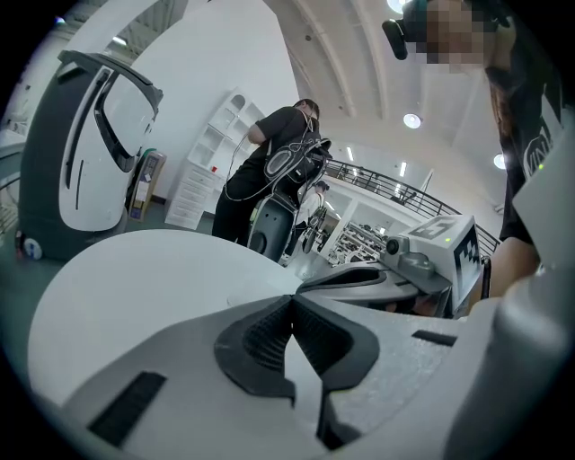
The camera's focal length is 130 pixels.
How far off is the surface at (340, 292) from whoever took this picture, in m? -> Approximately 0.11 m.
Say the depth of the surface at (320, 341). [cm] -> About 7 cm.
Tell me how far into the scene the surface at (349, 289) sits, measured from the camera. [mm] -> The surface at (349, 289) sits about 107 mm away.
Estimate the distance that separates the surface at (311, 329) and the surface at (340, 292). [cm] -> Straight line: 4 cm.
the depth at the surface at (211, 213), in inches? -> Roughly 86 in from the viewpoint.
